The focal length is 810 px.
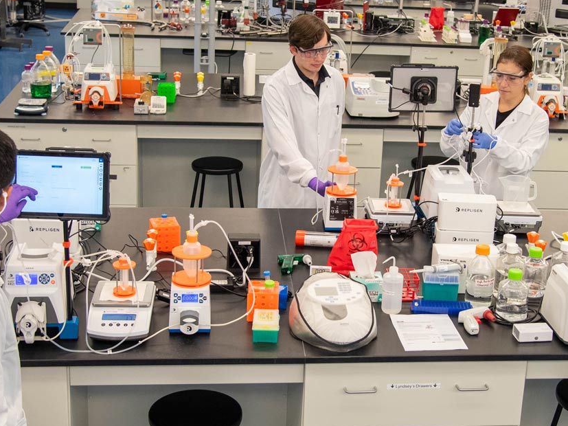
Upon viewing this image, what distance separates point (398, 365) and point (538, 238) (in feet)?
2.72

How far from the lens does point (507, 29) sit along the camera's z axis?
7.36 meters

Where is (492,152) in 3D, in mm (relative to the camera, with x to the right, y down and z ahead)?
(899, -262, 3553)

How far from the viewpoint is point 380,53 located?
6.94 m

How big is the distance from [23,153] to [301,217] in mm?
1308

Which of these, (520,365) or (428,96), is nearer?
(520,365)

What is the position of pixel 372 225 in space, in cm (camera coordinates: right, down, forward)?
(30, 4, 278)

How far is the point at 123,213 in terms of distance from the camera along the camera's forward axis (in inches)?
129

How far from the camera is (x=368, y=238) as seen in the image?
277 cm

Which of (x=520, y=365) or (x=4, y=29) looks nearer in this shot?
(x=520, y=365)

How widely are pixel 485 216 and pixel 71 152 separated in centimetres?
147

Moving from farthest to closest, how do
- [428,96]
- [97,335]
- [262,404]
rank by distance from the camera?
[428,96] → [262,404] → [97,335]

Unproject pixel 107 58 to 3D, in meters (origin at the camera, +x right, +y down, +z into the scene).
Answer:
(-1.09, -0.95, 4.99)

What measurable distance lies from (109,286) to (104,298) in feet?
0.26

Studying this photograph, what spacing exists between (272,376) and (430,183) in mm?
1103

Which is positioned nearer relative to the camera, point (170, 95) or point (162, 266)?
point (162, 266)

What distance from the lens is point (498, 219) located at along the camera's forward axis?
3.15 meters

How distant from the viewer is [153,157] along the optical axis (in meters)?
5.00

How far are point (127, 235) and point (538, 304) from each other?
1490 mm

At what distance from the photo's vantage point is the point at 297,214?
339 centimetres

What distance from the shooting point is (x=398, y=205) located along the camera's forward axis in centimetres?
322

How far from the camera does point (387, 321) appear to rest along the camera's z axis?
259 centimetres

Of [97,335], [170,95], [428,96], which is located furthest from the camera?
[170,95]
